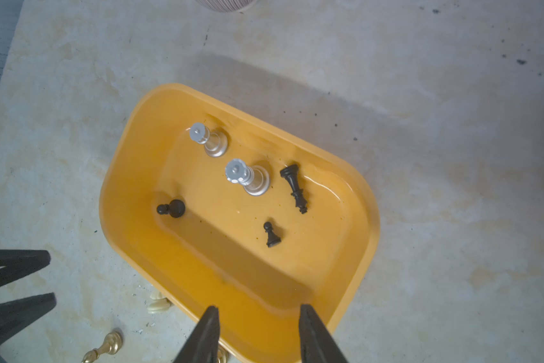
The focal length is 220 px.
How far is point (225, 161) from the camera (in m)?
0.251
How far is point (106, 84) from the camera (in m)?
0.323
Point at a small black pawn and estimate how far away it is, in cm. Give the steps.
Location: (175, 208)
Opposite edges: (156, 208), (185, 208)
Size in pixels = 185 − 156 = 29 px
Real size ≈ 3.1 cm
Distance from the camera = focal length × real size ÷ size in pixels = 220 × 3.1 ÷ 29 = 23.5 cm
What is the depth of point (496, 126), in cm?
18.2
